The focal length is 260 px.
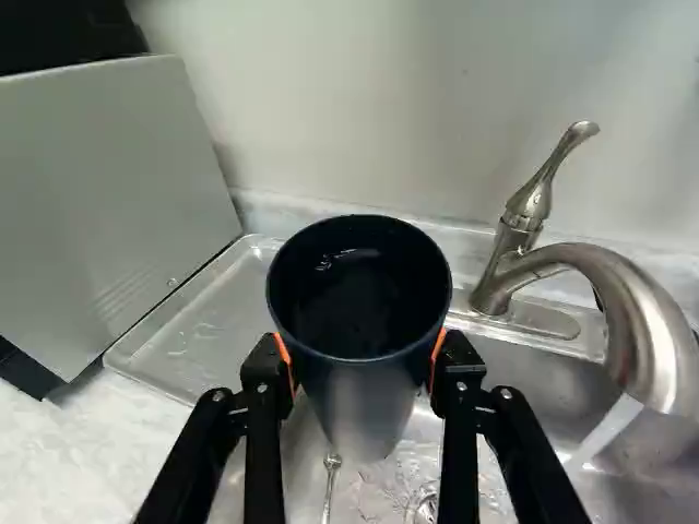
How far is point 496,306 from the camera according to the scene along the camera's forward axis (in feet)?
1.229

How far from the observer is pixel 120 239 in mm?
331

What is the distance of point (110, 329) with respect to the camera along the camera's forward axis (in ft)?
1.113

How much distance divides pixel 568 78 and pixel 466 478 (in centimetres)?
42.2

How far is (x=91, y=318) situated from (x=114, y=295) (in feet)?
0.116

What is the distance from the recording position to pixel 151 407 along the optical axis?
1.020 feet

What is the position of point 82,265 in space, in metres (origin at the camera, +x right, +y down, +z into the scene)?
(-0.318, -0.008, 0.295)

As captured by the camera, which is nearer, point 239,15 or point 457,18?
point 457,18

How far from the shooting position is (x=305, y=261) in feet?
0.484

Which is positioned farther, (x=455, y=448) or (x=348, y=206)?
(x=348, y=206)

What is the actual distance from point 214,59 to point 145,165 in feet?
0.708

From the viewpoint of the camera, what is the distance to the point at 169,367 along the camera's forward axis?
348 millimetres

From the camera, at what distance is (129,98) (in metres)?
0.304

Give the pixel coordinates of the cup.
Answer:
(358, 406)

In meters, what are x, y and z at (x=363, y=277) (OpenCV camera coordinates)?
(0.003, 0.003, 0.160)

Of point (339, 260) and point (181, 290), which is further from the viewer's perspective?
point (181, 290)

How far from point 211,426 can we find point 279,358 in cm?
3.6

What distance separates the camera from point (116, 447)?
27.9 centimetres
